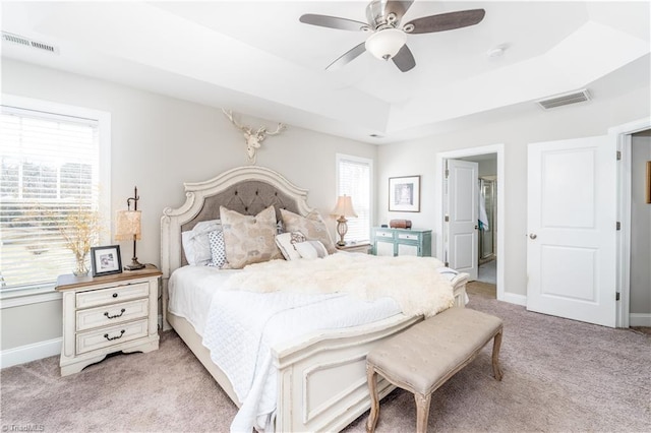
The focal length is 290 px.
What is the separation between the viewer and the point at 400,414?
68.7 inches

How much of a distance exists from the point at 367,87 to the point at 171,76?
2.20 meters

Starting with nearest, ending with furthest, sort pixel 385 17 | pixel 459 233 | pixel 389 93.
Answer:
pixel 385 17, pixel 389 93, pixel 459 233

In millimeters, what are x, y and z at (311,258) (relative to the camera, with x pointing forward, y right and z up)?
(2975, -142, -437)

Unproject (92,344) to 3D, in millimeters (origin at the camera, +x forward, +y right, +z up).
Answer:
(2232, -1813, -992)

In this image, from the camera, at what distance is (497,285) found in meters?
3.99

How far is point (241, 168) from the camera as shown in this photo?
3473mm

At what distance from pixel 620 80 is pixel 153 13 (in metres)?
4.15

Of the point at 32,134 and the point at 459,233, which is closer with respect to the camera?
the point at 32,134

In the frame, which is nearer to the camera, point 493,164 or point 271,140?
point 271,140

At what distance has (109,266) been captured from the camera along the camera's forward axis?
244 cm

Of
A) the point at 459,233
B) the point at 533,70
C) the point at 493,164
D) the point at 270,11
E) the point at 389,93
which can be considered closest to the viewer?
the point at 270,11

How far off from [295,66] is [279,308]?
8.27 ft

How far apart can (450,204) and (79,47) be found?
184 inches

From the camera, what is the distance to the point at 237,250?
8.93ft

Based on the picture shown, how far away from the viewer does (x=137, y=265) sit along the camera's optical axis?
2.63 m

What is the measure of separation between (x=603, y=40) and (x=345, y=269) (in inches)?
115

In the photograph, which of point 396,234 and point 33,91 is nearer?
point 33,91

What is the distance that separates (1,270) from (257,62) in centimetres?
278

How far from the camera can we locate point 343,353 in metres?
1.56

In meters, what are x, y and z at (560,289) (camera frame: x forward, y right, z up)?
(3.38, 2.77, -0.86)

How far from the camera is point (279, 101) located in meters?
3.18

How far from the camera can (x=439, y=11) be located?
229 cm
